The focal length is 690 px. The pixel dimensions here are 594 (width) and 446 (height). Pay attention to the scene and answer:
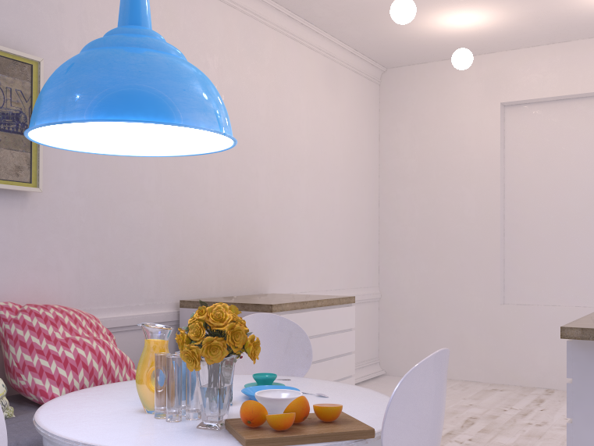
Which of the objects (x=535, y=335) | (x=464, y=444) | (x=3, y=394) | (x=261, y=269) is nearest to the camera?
(x=3, y=394)

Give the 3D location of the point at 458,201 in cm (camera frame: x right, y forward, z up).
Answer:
(147, 634, 20)

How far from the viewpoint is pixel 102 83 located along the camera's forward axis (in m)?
1.66

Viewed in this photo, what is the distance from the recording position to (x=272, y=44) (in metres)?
5.13

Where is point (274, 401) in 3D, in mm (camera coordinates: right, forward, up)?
(-67, 2018, -524)

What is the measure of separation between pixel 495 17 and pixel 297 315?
115 inches

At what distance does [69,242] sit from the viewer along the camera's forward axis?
3438mm

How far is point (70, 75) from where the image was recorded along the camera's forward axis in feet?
5.58

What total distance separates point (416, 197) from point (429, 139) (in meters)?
0.55

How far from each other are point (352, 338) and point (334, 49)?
2615 mm

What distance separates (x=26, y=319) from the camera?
9.61 feet

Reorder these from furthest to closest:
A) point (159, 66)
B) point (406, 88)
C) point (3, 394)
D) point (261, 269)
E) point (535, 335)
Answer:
point (406, 88) > point (535, 335) > point (261, 269) > point (3, 394) > point (159, 66)

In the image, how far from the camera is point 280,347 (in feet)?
10.3

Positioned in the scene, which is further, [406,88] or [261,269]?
[406,88]

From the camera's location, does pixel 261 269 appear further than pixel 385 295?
No

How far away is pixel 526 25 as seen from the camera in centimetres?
553

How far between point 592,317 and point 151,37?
2.23m

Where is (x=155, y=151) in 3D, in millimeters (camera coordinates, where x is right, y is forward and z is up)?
(-444, 2176, 223)

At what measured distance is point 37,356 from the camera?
2.82m

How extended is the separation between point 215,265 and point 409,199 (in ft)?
8.83

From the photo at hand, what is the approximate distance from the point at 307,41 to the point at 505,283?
2751 millimetres

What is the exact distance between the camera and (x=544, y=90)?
6.01 meters
